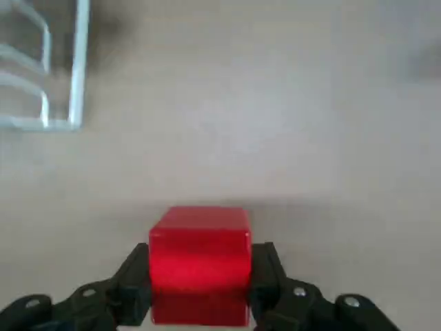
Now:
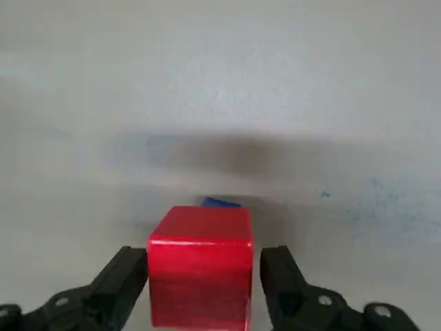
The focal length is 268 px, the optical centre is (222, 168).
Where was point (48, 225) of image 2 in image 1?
[313, 95]
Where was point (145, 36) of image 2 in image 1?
out of view
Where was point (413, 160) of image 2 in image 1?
out of view
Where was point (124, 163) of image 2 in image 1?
[384, 19]
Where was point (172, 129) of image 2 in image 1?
out of view
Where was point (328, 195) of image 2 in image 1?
out of view
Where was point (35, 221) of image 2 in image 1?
[299, 94]
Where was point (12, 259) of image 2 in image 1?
[277, 139]
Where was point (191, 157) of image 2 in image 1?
out of view
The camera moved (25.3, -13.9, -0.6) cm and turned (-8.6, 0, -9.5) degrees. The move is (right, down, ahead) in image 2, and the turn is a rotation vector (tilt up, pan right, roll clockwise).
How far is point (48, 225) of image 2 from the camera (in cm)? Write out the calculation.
In image 1: (313, 95)
Lens distortion: small
With the camera's turn undone = (313, 95) rotated by (8.6, 0, 9.5) degrees = (332, 67)
Parallax in x = 332 - 48 = 284 px
Pixels from centre = 332 - 222 = 110 px
Depth = (focal length × move right - pixels from centre × move ahead) / parallax = (268 × 25.3 - 110 × (-0.6)) / 284 = (6780.4 - (-66)) / 284 = 6846.4 / 284 = 24.1 cm
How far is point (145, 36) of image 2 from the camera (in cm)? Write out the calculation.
In image 1: out of view, so can't triangulate
Depth ≈ 20.8 cm
